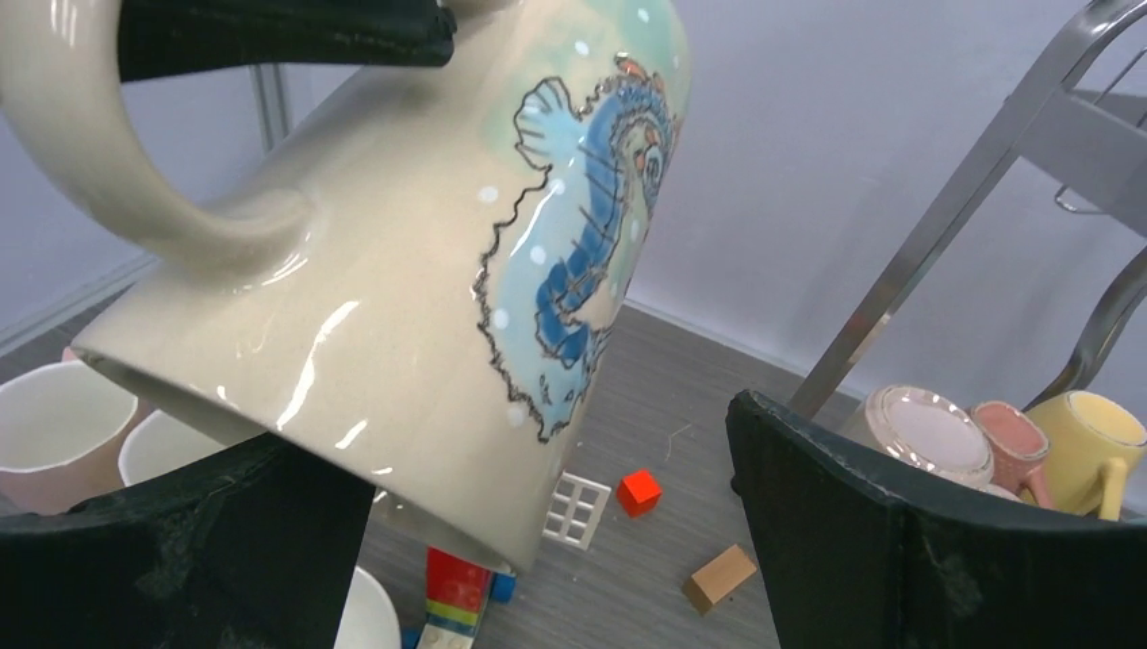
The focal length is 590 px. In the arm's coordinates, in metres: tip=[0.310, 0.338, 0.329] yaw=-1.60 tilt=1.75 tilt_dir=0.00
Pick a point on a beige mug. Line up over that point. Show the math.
Beige mug: at (69, 413)
Where the gripper would land: (554, 402)
Gap right in the picture ≈ -0.271 m
Gap up in the picture ≈ 0.136 m
Picture right, in the arm's axes = (cos(yaw), sin(yaw)) = (cos(-1.60), sin(-1.60)) = (-0.029, -1.000)
Picture up, in the arm's axes = (-sin(yaw), cos(yaw)) = (1.000, -0.029)
Move = gap right × picture right + gap up × picture up = -0.271 × (-0.029, -1.000) + 0.136 × (1.000, -0.029) = (0.144, 0.267) m
New position = tip + move = (0.310, 0.338) + (0.144, 0.267) = (0.454, 0.605) m
Distance to move = √(0.144² + 0.267²) = 0.303 m
Lined up already (within 0.02 m)? 0.303 ≥ 0.02, so no
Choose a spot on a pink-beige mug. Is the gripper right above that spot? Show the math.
Pink-beige mug: at (1017, 440)
Where the gripper would land: (554, 402)
Gap right in the picture ≈ 0.350 m
Gap up in the picture ≈ 0.158 m, ignoring height (the point only appears below the landing spot because of the viewpoint)
Picture right, in the arm's axes = (cos(yaw), sin(yaw)) = (cos(-1.60), sin(-1.60)) = (-0.029, -1.000)
Picture up, in the arm's axes = (-sin(yaw), cos(yaw)) = (1.000, -0.029)
Move = gap right × picture right + gap up × picture up = 0.350 × (-0.029, -1.000) + 0.158 × (1.000, -0.029) = (0.148, -0.355) m
New position = tip + move = (0.310, 0.338) + (0.148, -0.355) = (0.458, -0.017) m
Distance to move = √(0.148² + (-0.355)²) = 0.385 m
Lined up (within 0.02 m)? 0.385 ≥ 0.02, so no
